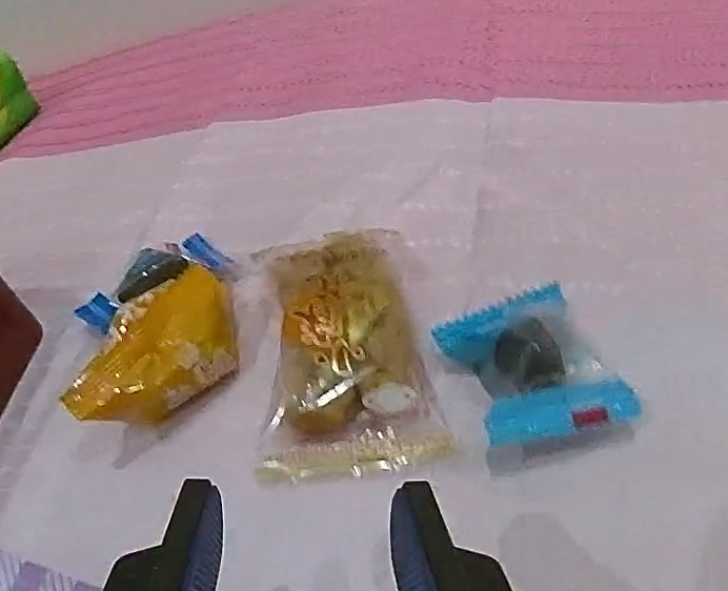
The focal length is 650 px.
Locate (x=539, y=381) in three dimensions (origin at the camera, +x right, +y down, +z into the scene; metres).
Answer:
(0.046, 0.022, 0.166)

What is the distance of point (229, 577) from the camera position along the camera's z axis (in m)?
0.165

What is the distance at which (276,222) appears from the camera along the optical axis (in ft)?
0.887

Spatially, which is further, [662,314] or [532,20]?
[532,20]

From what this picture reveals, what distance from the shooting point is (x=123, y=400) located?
193mm

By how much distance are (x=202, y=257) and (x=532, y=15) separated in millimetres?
238

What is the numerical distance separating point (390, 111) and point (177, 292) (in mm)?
154

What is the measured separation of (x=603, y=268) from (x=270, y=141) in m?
0.180

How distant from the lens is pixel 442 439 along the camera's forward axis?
0.181 m

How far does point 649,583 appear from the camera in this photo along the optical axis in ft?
0.451

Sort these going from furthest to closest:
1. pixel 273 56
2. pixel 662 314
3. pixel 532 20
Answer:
1. pixel 273 56
2. pixel 532 20
3. pixel 662 314

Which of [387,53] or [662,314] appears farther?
[387,53]

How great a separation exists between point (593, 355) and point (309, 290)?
0.297 ft

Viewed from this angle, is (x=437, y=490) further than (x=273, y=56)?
No

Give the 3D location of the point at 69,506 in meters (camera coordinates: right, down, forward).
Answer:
(-0.098, 0.070, 0.194)

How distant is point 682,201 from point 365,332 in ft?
0.431

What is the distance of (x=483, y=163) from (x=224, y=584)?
0.189 meters

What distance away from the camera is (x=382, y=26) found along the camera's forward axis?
0.378 meters

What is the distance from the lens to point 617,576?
0.463 ft

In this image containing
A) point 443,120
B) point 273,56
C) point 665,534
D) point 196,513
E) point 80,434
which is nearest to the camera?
point 196,513

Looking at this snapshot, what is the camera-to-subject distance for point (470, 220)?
0.241 metres

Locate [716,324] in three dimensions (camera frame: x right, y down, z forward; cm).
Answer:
(11.1, 0.7, 18.3)

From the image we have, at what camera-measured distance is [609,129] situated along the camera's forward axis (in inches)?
10.25
